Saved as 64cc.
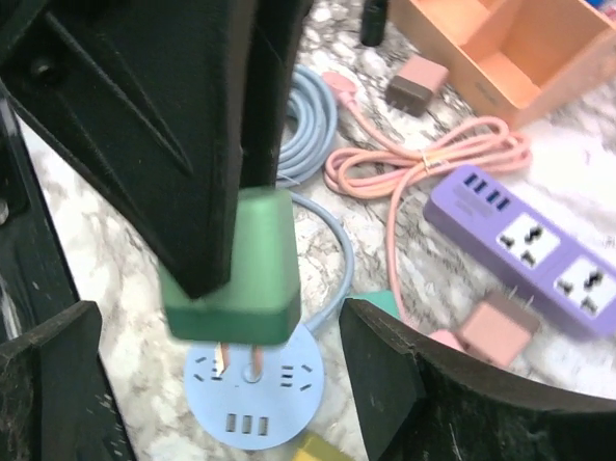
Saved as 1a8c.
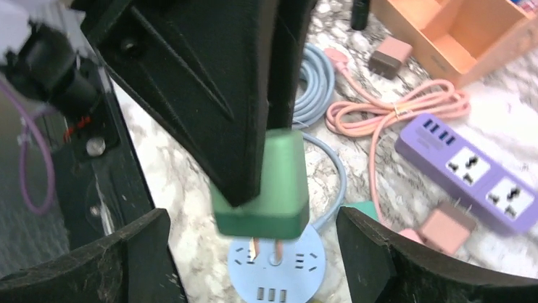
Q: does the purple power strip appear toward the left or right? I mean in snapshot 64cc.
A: right
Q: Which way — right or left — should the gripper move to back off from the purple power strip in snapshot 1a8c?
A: left
